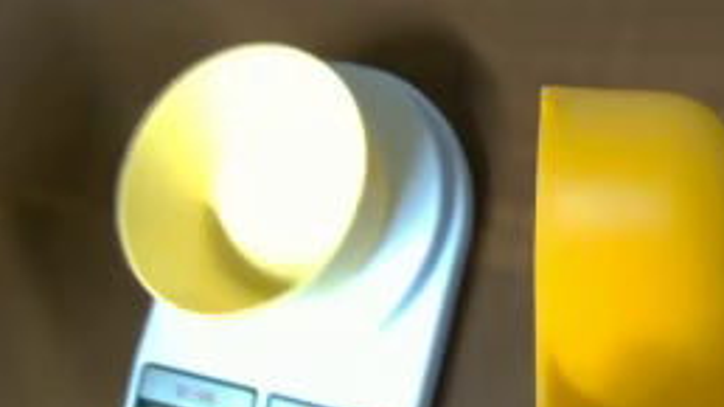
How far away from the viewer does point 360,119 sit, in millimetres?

371 millimetres

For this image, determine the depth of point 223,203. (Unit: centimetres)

44.0 centimetres

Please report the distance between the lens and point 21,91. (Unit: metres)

0.593 metres

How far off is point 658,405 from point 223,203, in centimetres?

35.0 centimetres

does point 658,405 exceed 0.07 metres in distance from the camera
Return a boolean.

true

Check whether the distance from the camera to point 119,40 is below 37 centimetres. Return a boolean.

false

